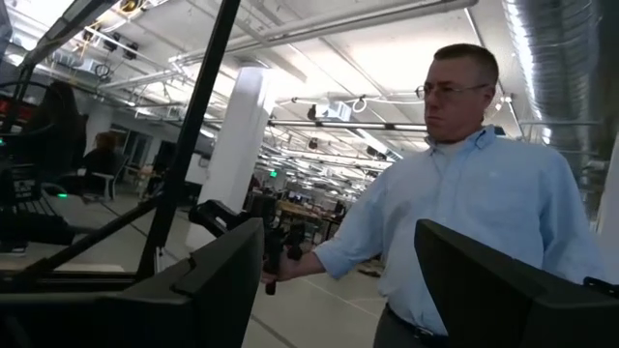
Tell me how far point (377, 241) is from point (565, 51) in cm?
204.0

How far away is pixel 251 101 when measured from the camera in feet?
11.394

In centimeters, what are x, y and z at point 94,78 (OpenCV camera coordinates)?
(-294.7, -133.7, 418.9)

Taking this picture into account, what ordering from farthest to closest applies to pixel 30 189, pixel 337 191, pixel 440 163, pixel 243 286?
pixel 337 191 > pixel 440 163 > pixel 30 189 > pixel 243 286

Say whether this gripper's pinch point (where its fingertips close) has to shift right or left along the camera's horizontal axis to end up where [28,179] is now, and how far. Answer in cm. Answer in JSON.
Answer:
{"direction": "left", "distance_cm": 45.8}

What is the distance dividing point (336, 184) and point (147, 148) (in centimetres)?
272.4

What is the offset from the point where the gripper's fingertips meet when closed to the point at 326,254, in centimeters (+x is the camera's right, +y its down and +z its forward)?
(2.3, 16.2, 62.4)

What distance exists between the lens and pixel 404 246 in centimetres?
65.6

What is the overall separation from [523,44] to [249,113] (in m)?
2.536

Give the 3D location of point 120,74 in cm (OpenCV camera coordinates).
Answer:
(-260.9, -139.8, 422.0)

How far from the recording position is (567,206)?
1.833 feet

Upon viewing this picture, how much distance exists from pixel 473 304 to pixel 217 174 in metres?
3.573

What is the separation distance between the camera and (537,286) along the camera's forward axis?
6.1 centimetres

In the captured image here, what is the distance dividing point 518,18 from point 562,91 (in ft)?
2.735

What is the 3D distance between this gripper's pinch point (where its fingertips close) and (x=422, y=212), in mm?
578

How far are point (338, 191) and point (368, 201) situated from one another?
3.919 metres

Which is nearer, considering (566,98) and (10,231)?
(10,231)

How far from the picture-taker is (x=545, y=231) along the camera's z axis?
569mm

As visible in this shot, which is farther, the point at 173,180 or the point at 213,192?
the point at 213,192

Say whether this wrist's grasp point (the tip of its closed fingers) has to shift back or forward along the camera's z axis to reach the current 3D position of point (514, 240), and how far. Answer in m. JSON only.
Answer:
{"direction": "forward", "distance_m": 0.451}

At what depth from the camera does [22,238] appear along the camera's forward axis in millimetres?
878

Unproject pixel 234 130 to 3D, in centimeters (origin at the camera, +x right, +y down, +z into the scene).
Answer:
(-86.4, -53.0, 348.7)

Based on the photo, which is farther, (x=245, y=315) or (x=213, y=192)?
(x=213, y=192)

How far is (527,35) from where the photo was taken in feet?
6.044

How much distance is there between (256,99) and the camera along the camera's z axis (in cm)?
346.1

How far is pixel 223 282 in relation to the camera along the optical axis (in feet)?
0.230

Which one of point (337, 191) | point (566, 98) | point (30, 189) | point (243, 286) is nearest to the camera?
point (243, 286)
